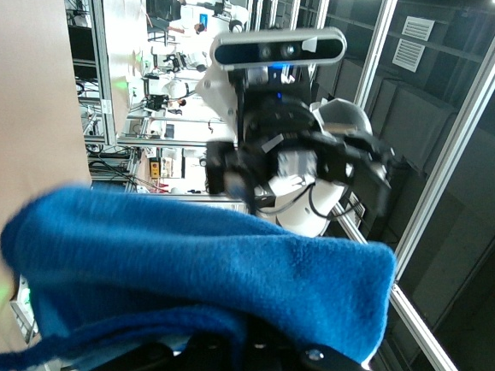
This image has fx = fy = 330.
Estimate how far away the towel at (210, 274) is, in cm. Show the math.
True span ≈ 12.4 cm
Edge pixels: (28, 280), (393, 268)
Span in pixels = √((393 − 28)² + (280 − 268)²) = 365 px
Distance = focal length × true span / span in pixels = 330 × 12.4 / 365 = 11.2 cm
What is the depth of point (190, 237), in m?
0.117
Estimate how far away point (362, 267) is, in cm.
11.2
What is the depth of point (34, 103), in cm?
86.4
